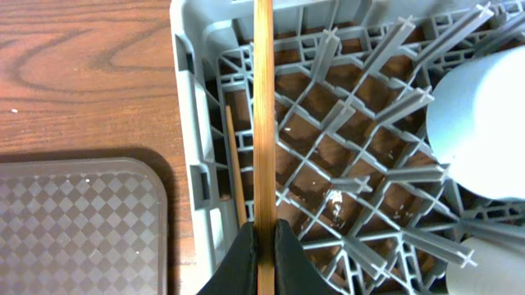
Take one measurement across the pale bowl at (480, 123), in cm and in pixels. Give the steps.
Actual size ≈ 10.1 cm
Edges: (475, 60), (475, 193)
Apparent size = 193 − 60 = 133 px
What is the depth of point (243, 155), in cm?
25.6
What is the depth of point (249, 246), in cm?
7.3
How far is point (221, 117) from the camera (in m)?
0.261
